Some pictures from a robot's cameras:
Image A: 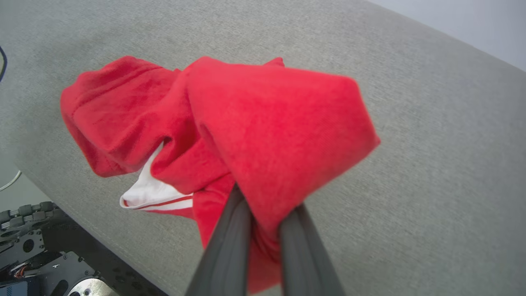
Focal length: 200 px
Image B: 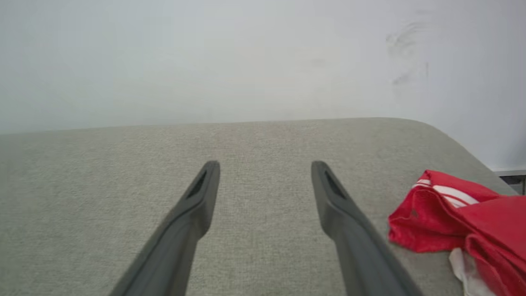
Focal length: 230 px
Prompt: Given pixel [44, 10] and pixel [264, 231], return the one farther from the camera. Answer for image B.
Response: pixel [44, 10]

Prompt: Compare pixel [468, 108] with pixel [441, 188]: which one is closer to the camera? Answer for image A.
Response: pixel [441, 188]

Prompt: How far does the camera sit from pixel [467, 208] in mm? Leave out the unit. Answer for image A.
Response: 205

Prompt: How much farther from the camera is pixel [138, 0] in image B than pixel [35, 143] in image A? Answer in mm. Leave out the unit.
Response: 234

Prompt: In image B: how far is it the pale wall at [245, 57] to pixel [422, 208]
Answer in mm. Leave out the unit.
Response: 452

